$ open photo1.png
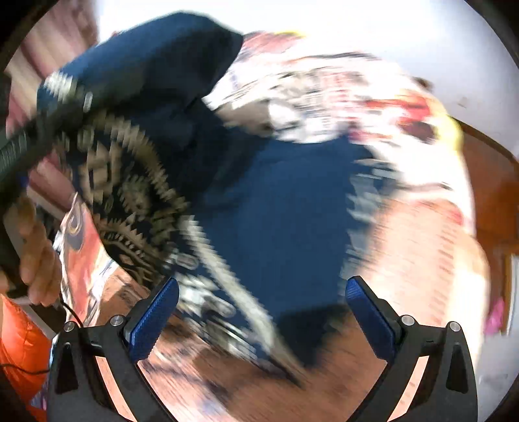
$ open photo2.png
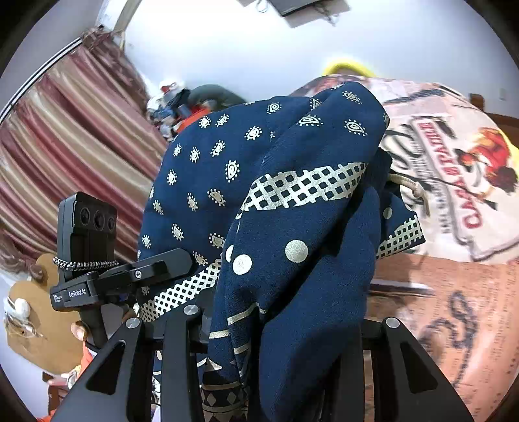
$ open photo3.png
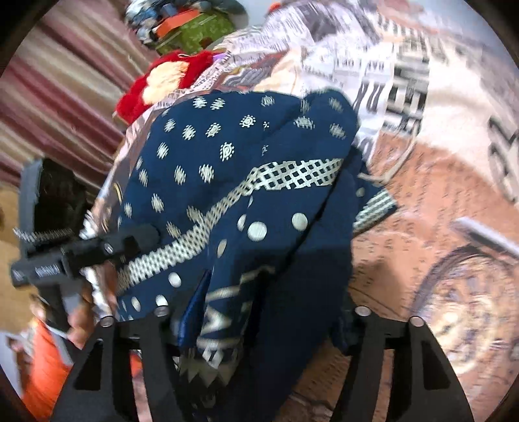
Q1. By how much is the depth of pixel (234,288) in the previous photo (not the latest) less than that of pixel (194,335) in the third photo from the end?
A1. 98 mm.

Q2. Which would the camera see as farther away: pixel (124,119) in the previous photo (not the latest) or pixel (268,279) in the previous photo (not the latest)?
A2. Pixel (124,119) in the previous photo (not the latest).

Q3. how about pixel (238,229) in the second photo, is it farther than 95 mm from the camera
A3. No.

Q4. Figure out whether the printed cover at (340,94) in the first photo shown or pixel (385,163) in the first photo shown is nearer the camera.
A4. Pixel (385,163) in the first photo shown.

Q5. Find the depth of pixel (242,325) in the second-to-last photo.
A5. Approx. 65 mm.

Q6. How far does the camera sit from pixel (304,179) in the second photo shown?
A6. Approx. 74 mm.

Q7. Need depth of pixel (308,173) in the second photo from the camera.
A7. Approx. 74 mm.

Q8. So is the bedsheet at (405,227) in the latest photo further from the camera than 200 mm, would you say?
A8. No.

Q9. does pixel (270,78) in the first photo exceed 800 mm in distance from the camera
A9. No.

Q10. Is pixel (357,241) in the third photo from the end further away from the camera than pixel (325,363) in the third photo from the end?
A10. Yes.

